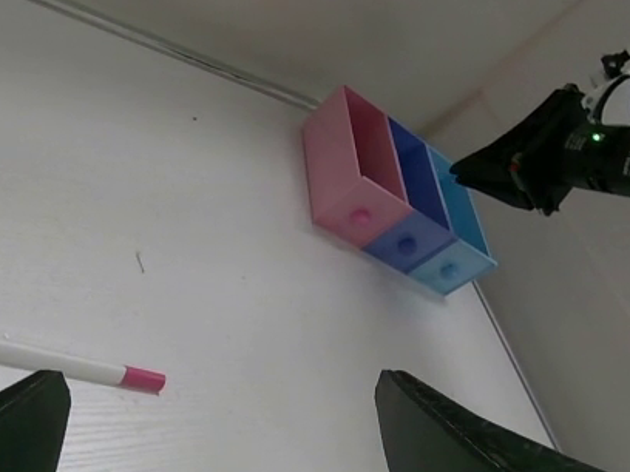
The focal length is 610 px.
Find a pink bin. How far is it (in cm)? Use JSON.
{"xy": [354, 168], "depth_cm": 60.1}
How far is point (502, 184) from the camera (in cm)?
56.6
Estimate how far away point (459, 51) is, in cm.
80.2
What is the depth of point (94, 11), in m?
0.58
